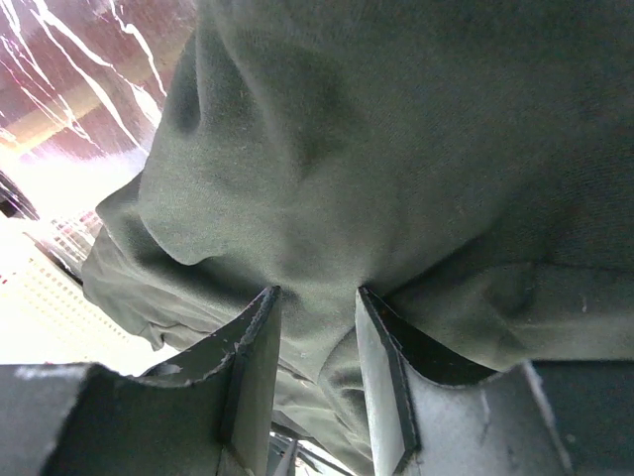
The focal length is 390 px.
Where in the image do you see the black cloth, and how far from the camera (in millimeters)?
(328, 197), 104 millimeters

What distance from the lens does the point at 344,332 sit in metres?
0.161

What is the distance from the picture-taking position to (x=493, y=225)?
9.0cm

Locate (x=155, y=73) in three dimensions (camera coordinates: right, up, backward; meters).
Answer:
(-0.053, 0.054, -0.124)

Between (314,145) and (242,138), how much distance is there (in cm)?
1.9

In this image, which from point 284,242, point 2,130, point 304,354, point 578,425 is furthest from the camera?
point 2,130

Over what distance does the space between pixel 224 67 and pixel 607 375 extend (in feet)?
0.278

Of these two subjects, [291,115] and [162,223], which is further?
[162,223]

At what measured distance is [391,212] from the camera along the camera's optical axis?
0.099m

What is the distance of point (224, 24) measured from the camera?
7.7 centimetres

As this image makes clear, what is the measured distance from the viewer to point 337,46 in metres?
0.073

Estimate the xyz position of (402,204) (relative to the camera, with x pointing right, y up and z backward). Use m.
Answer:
(0.020, 0.009, -0.096)

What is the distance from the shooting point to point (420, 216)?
0.096m

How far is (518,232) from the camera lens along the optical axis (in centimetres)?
8.8

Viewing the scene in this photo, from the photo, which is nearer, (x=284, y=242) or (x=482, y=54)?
(x=482, y=54)

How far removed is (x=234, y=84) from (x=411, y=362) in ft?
0.232

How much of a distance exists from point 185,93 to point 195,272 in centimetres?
8.7

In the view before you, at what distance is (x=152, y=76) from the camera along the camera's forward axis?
0.413 feet
